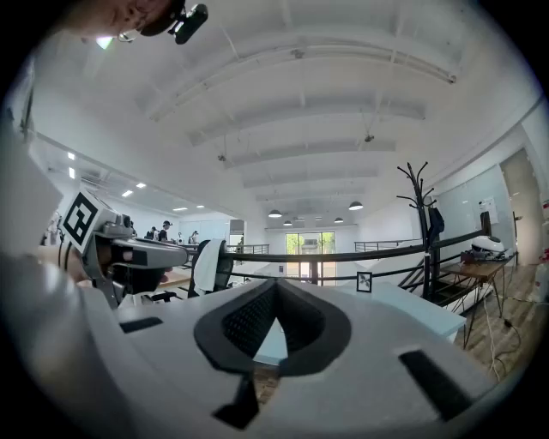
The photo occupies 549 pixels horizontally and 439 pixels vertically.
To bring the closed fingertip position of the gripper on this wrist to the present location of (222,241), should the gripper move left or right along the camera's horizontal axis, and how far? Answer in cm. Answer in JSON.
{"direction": "left", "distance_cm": 52.4}

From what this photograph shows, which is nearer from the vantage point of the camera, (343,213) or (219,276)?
(219,276)

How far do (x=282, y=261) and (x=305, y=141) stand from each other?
3261 millimetres

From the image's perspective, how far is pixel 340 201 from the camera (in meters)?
6.276

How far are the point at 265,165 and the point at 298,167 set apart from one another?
114.9 cm

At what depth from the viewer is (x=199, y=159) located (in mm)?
3378

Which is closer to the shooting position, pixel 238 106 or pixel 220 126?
pixel 238 106

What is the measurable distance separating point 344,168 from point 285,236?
4916 mm

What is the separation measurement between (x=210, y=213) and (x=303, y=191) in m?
4.918

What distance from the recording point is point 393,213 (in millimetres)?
3703

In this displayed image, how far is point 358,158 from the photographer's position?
142.43 inches

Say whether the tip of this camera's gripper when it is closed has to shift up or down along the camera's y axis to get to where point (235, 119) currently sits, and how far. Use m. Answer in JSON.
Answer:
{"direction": "up", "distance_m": 2.206}

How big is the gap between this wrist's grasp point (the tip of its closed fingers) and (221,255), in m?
1.191

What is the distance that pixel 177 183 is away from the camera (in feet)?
9.681

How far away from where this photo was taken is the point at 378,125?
90.78 inches

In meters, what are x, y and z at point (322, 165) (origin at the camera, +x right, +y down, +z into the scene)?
(1.588, -1.712, 4.212)

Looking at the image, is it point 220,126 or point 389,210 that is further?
point 389,210

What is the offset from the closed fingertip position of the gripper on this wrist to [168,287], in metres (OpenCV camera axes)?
(-0.961, 0.601, 0.755)

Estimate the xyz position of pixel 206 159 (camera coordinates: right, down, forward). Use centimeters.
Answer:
(-215.5, -171.1, 348.8)

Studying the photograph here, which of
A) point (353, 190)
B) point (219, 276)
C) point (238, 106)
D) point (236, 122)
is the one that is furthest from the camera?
point (353, 190)

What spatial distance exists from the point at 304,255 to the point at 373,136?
8.141 feet

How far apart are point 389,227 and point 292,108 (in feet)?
16.591

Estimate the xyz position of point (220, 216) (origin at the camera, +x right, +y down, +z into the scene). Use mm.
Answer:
(-2961, 88, 6417)

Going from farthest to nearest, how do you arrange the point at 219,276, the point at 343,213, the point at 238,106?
the point at 343,213 → the point at 238,106 → the point at 219,276

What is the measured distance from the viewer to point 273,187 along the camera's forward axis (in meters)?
5.213

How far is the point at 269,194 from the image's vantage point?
6019 mm

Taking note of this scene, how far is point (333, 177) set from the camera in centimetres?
456.9
